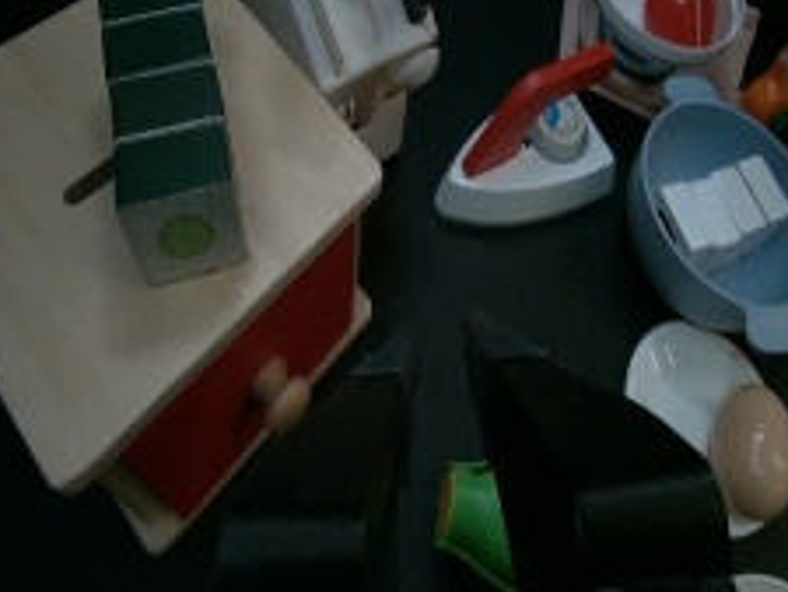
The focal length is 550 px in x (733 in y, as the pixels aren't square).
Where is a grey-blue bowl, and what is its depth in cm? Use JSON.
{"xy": [782, 274], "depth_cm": 36.7}
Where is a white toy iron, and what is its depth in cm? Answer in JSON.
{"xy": [537, 159], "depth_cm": 38.5}
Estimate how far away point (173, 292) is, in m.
0.209
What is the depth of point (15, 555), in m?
0.273
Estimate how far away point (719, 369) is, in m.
0.361
